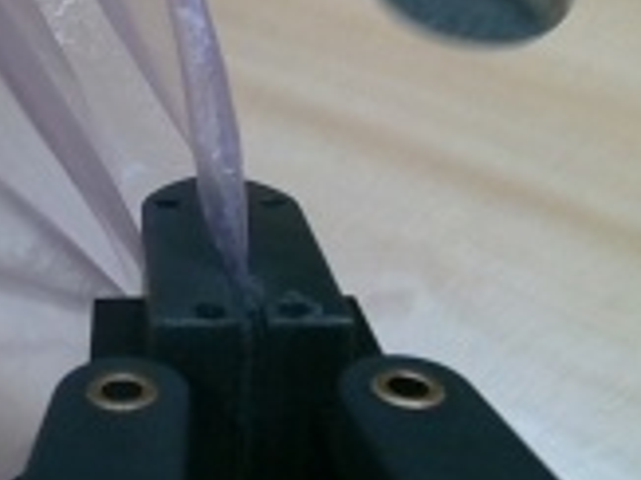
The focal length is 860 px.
### Please tell me the depth of pixel 513,226 as seen from the camera.
(1) 18.8 cm
(2) 34.1 cm
(1)

### Give me the direct distance from pixel 363,41 to pixel 300,37. I need it in cm.
1.5 cm.

### How far away does pixel 505,104 sit from the point where this was shot?
(1) 20.5 cm
(2) 59.5 cm
(3) 34.9 cm
(1)

### Pixel 300,37 or pixel 410,379: which one is nearer the camera?
(1) pixel 300,37
(2) pixel 410,379
(2)

### Range to pixel 174,446?
(1) 2.2 cm
(2) 6.5 cm
(3) 3.7 cm
(2)

### What's the camera depth reading for pixel 383,450?
(1) 3.3 cm
(2) 1.6 cm
(3) 0.7 cm
(4) 6.8 cm
(4)

### Give me the depth of pixel 363,41.
(1) 36.5 cm
(2) 7.0 cm
(3) 21.1 cm
(4) 12.2 cm
(3)

